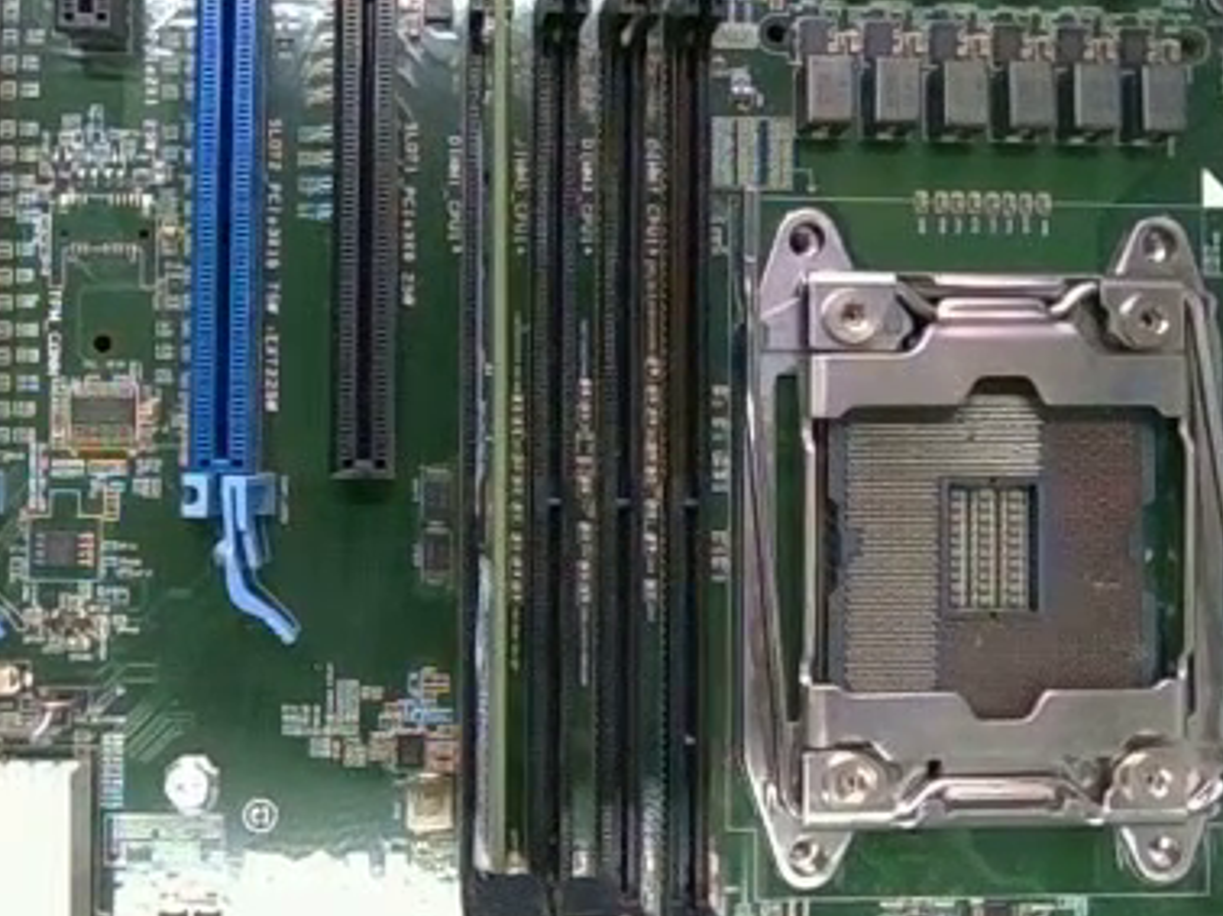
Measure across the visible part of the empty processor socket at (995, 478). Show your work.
Real size ~ 8.2 cm
Edges: (990, 823), (999, 279)
Apparent size = sqrt((999 - 990)**2 + (823 - 279)**2) = 544 px
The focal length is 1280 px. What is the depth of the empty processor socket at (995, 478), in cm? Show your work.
Distance = focal length * real size / apparent size = 1280 * 8.2 / 544 = 19.3 cm
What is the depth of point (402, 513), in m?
0.193
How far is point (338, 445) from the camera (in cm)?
18.9
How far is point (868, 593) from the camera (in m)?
0.193
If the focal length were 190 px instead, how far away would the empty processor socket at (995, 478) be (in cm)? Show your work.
Distance = focal length * real size / apparent size = 190 * 8.2 / 544 = 2.9 cm
